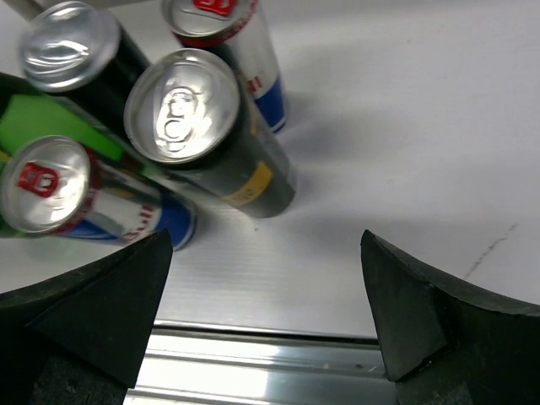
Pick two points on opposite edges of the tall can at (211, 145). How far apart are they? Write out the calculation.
Real size ≈ 4.8 cm
Endpoints: (190, 180), (245, 92)
Size in pixels = √((245 − 190)² + (180 − 92)²) = 104 px
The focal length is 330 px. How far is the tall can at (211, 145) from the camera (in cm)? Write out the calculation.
Depth = focal length × real size / size in pixels = 330 × 4.8 / 104 = 15.2 cm
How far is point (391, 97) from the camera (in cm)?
28.2
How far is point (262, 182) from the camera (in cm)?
20.1
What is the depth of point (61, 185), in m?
0.166
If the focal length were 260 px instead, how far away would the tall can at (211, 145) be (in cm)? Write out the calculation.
Depth = focal length × real size / size in pixels = 260 × 4.8 / 104 = 12.0 cm
